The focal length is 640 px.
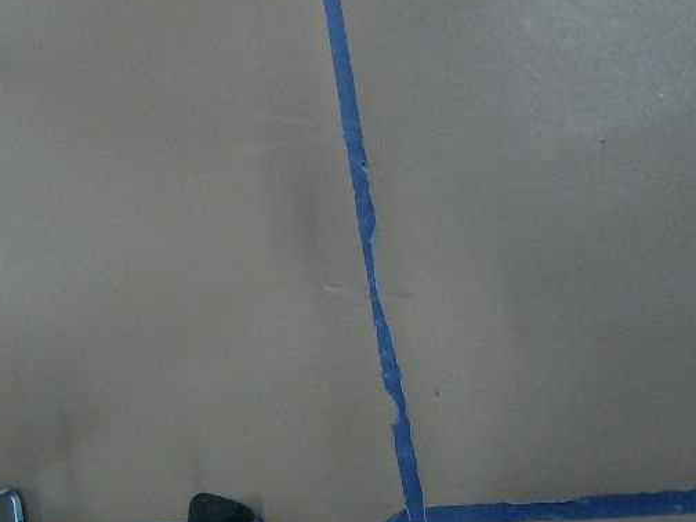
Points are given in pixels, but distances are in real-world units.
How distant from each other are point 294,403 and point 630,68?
0.752 feet

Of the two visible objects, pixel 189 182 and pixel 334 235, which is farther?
pixel 189 182

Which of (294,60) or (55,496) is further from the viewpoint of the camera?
(55,496)

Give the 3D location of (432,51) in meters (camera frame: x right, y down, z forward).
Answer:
(0.043, -0.106, 0.326)

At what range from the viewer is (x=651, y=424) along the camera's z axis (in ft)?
0.895

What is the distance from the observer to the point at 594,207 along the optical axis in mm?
290

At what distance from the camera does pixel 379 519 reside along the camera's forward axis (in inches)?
12.38

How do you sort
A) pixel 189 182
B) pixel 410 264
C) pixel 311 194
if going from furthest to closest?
1. pixel 189 182
2. pixel 311 194
3. pixel 410 264

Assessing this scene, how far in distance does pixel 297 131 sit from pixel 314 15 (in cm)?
6.5

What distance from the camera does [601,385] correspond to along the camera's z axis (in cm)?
28.2

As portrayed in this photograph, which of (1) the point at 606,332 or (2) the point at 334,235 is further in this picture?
(2) the point at 334,235

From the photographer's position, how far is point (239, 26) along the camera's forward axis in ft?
1.224

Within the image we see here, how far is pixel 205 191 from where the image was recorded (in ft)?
1.223

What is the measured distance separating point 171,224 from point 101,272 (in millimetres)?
60

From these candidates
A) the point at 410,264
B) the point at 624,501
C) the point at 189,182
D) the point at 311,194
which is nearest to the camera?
the point at 624,501

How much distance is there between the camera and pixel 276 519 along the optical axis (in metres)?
0.336

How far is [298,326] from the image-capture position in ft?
1.119

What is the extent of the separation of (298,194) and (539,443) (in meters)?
0.175

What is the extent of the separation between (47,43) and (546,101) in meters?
0.335

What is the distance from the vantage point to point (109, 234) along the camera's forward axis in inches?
15.68

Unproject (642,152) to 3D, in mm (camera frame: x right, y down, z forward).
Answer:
(129, -48, 284)

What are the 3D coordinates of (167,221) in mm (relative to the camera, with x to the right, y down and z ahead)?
(-108, -24, 382)

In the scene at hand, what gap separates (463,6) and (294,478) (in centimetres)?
25.7
